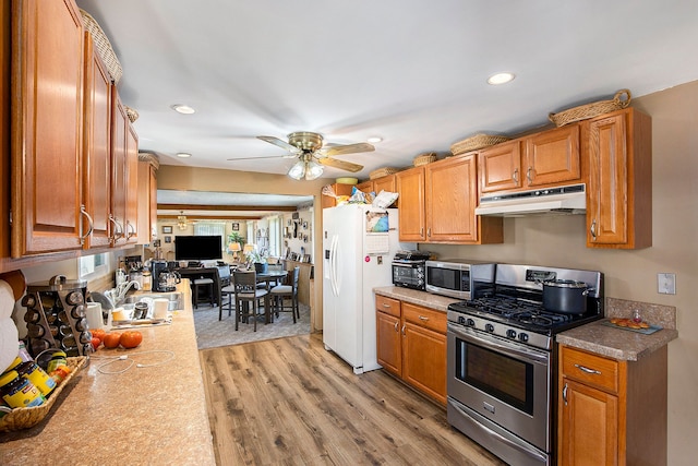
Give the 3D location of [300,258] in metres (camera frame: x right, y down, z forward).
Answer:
(-1.03, 0.53, 7.27)

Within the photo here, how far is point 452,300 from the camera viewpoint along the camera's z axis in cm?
292

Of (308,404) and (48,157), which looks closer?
(48,157)

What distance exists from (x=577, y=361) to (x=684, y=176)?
122 centimetres

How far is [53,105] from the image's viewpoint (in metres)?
0.79

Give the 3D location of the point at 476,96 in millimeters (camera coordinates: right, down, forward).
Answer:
(773, -830, 2080)

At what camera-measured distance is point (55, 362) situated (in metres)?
1.35

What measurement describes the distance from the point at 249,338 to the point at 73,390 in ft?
11.8

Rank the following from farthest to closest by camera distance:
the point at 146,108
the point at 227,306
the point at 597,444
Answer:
the point at 227,306, the point at 146,108, the point at 597,444

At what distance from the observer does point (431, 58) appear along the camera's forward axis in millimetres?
1635

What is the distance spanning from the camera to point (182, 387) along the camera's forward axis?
136 cm

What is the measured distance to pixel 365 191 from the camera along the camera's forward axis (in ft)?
14.5

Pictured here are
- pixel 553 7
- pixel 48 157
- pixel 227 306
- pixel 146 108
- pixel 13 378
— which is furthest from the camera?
pixel 227 306

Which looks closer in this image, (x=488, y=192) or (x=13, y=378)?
(x=13, y=378)

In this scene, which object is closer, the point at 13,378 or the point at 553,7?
the point at 13,378

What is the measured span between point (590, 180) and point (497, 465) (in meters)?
1.89

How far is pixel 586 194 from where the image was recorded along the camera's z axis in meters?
2.12

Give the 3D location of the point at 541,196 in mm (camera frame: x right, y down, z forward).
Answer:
(1311, -245, 2328)

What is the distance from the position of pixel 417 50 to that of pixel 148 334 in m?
2.16

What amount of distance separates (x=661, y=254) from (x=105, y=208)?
2900 millimetres

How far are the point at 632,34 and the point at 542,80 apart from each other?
451 mm

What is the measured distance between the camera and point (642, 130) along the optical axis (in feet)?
6.57

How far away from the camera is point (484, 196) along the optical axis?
2.79 m
